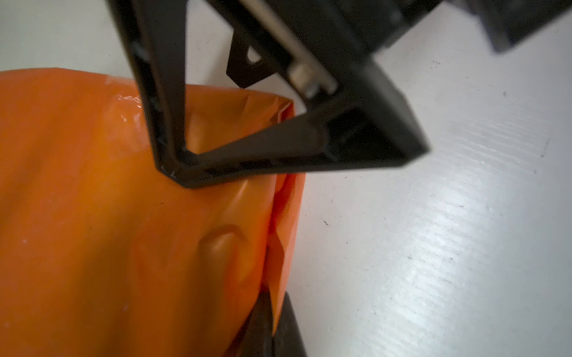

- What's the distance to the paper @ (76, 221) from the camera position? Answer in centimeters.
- About 8.6 centimetres.
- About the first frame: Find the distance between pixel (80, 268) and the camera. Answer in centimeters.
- About 8.1 centimetres.
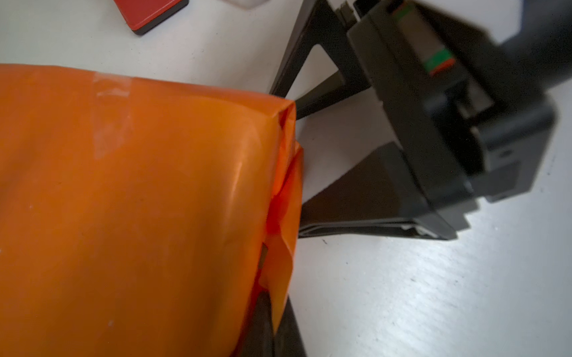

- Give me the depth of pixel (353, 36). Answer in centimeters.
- About 9.2 centimetres.
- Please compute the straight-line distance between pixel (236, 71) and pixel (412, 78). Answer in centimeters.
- About 15.0 centimetres.
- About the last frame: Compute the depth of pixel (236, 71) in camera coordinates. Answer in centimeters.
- About 18.7 centimetres.
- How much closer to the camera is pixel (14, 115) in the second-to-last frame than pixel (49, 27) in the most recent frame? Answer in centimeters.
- 13.3 centimetres.
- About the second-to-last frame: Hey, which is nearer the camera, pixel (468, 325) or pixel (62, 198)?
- Pixel (62, 198).
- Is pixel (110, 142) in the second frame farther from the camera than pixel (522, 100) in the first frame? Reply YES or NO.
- NO.
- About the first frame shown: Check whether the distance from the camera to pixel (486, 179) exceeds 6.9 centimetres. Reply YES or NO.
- YES.
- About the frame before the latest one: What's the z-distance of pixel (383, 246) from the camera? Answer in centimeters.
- About 14.8 centimetres.
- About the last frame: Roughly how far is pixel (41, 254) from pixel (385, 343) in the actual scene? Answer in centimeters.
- About 17.5 centimetres.
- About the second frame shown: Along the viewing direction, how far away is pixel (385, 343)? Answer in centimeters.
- About 13.2 centimetres.
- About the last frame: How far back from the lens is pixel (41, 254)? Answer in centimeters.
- About 8.6 centimetres.
